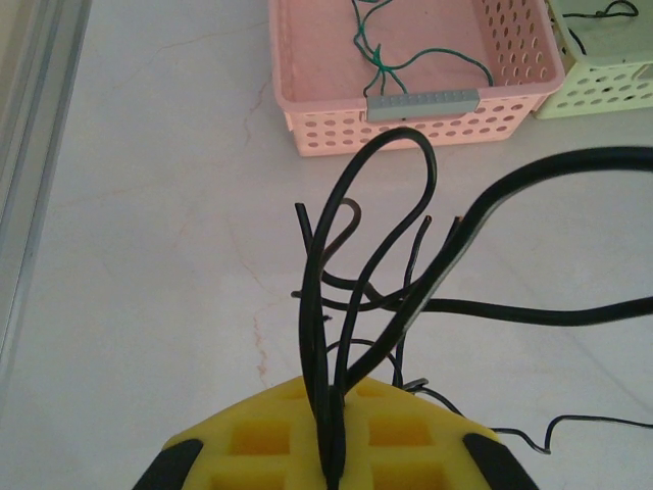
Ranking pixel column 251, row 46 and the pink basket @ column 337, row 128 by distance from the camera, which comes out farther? That would be pixel column 251, row 46.
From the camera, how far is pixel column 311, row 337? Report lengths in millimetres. Close to 76 millimetres.
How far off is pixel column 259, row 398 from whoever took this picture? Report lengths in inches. Around 3 inches.
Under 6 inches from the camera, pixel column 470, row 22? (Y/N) N
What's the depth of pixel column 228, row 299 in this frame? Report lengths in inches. Its depth is about 13 inches.
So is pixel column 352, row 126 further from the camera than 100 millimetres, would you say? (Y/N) Y
